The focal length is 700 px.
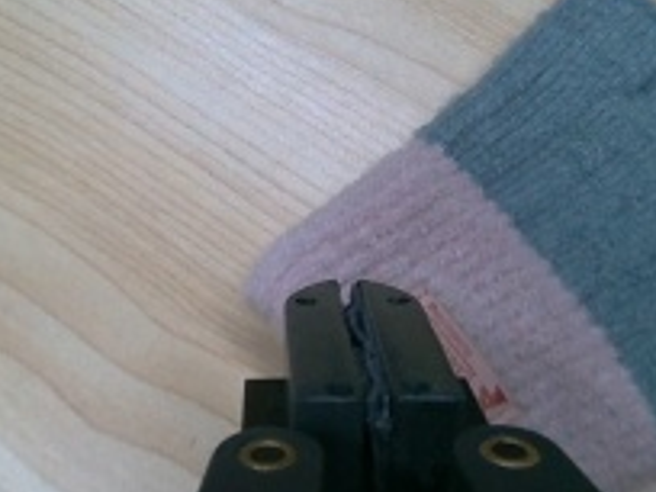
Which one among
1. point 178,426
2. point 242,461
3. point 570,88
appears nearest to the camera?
point 242,461

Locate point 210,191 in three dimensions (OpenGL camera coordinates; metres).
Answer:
(-0.029, 0.013, -0.171)

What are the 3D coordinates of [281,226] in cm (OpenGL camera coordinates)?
(-1.1, 0.4, -16.8)

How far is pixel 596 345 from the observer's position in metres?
0.149

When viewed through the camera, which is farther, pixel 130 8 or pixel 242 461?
pixel 130 8

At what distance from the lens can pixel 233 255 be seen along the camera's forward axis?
0.166 meters

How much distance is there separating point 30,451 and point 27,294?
3.7cm

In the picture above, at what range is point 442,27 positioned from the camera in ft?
0.599

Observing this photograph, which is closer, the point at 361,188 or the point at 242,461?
the point at 242,461

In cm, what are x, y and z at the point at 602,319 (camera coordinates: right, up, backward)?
(6.0, -1.6, -15.6)

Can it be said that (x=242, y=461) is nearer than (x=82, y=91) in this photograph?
Yes

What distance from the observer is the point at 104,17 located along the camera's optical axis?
186mm

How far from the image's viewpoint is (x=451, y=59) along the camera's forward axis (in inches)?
7.08

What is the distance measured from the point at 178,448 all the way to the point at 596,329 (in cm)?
9.5

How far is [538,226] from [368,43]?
6.3cm

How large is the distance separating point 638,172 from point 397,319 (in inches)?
3.94

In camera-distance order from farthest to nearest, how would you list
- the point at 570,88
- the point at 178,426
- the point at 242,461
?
the point at 570,88 → the point at 178,426 → the point at 242,461

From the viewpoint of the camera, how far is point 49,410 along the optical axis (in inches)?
6.11

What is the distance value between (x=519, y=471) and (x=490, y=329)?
0.085 meters

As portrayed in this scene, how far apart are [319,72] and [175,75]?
0.122 ft

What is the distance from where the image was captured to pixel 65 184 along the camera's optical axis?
0.172 meters

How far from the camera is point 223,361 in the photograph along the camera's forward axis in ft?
0.518

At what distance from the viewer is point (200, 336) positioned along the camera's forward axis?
0.524ft
